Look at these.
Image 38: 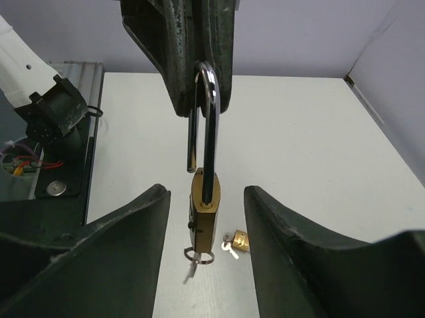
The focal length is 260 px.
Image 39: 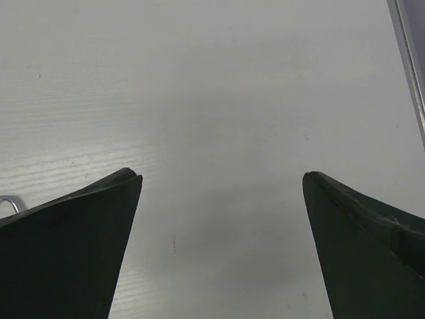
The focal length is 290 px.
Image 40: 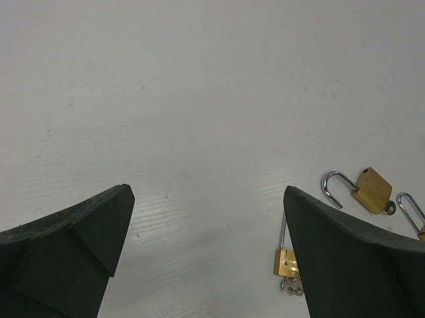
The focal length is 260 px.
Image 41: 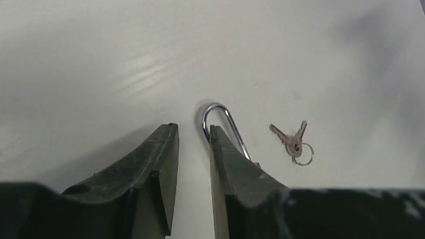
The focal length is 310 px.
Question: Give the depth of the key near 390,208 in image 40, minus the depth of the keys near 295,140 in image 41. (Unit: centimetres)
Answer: 9.4 centimeters

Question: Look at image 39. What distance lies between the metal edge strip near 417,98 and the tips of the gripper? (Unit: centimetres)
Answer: 34.2 centimeters

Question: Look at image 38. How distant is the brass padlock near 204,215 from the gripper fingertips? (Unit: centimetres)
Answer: 4.1 centimeters

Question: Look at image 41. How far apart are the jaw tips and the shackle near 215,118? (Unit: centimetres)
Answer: 4.1 centimeters

